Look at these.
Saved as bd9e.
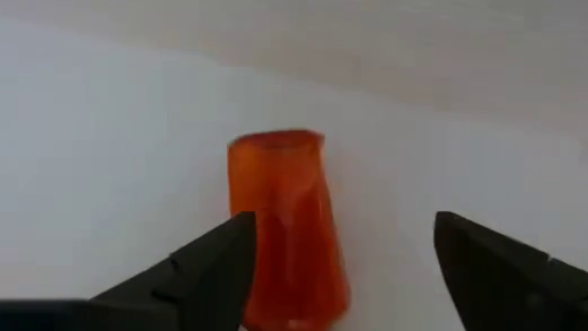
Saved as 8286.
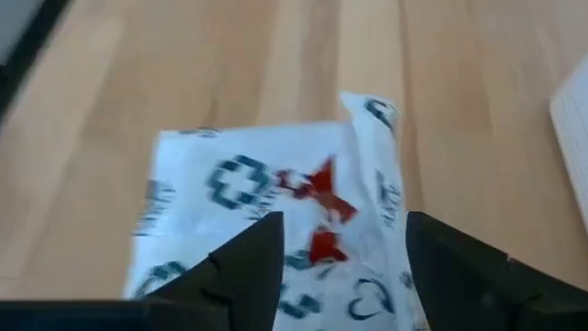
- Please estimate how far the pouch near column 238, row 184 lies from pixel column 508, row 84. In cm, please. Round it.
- 19 centimetres
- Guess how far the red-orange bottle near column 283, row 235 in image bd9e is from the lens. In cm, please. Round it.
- 12 centimetres
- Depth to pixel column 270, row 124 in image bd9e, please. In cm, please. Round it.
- 16 centimetres
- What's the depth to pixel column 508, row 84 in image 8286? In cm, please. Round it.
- 22 centimetres
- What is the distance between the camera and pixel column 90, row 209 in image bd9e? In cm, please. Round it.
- 15 centimetres
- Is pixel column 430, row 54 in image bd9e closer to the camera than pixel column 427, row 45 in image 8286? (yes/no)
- yes
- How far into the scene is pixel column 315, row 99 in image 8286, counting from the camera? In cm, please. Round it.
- 22 centimetres
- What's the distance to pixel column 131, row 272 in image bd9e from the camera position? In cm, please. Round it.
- 15 centimetres
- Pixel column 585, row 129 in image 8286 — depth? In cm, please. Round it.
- 18 centimetres
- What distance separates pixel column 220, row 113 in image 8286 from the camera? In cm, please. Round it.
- 21 centimetres
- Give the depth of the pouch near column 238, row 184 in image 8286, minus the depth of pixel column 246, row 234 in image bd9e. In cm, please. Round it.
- 5 centimetres
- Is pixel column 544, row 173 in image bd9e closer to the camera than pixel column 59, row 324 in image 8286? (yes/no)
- no
